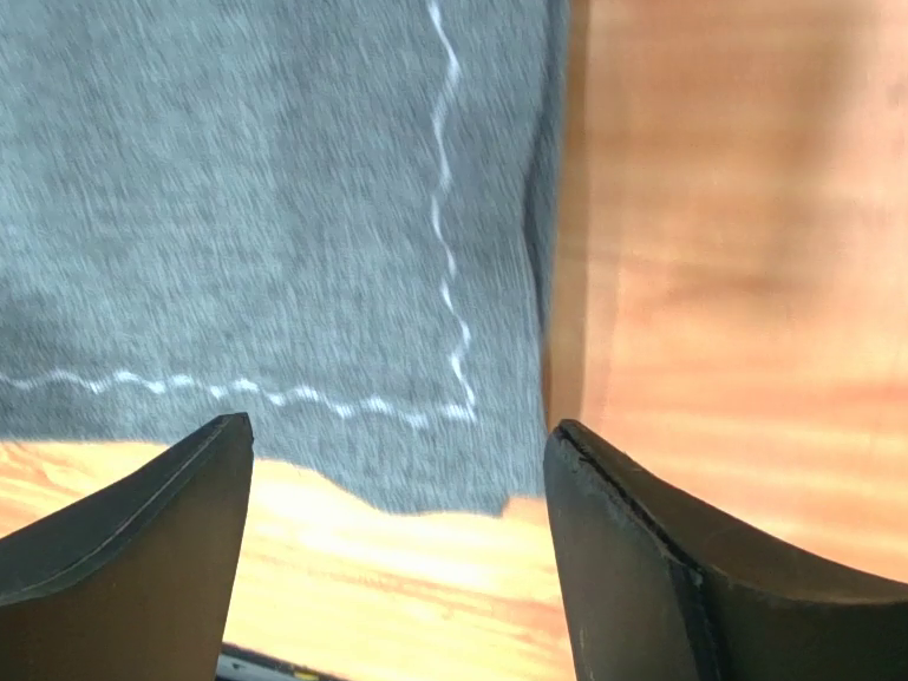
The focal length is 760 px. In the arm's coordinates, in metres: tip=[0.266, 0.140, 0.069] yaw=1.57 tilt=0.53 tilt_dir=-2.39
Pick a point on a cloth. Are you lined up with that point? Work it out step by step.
Cloth: pixel (172, 138)
Spot straight below the gripper: (477, 311)
Error right in the picture ~ -0.087 m
Error up in the picture ~ 0.038 m
Picture right, in the arm's axes = (cos(yaw), sin(yaw)) = (cos(1.57), sin(1.57)) = (0.001, 1.000)
Picture up, in the arm's axes = (-sin(yaw), cos(yaw)) = (-1.000, 0.001)
Move = error right * picture right + error up * picture up = -0.087 * (0.001, 1.000) + 0.038 * (-1.000, 0.001) = (-0.038, -0.087) m
New position = tip + move = (0.266, 0.140) + (-0.038, -0.087) = (0.228, 0.053) m
Distance to move = sqrt((-0.038)**2 + (-0.087)**2) = 0.095 m
Lined up (within 0.02 m)? 0.095 >= 0.02, so no
